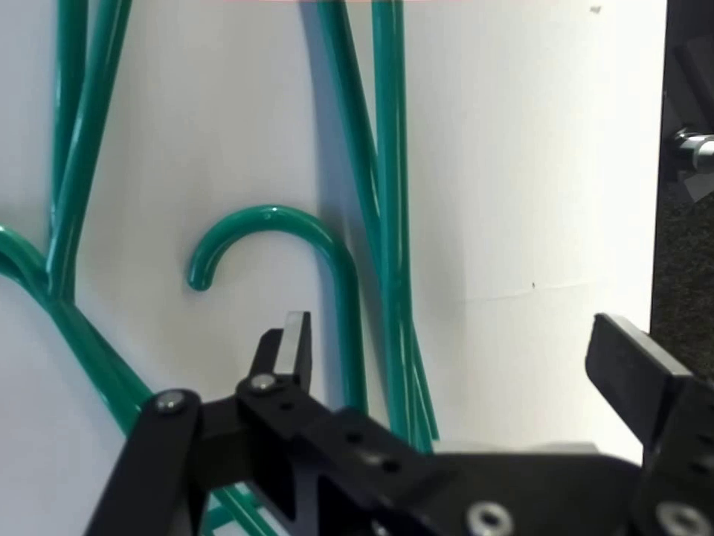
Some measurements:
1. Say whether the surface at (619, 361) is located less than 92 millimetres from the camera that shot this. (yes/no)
no
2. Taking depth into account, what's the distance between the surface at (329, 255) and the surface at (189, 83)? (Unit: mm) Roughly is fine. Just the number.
75
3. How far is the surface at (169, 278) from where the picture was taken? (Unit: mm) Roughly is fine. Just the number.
185
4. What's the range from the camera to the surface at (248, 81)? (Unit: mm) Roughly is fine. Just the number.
170
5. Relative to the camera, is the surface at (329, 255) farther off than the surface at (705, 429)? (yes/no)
yes
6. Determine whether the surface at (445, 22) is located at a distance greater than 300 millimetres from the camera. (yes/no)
no
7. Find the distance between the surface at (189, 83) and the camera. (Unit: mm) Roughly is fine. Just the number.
169
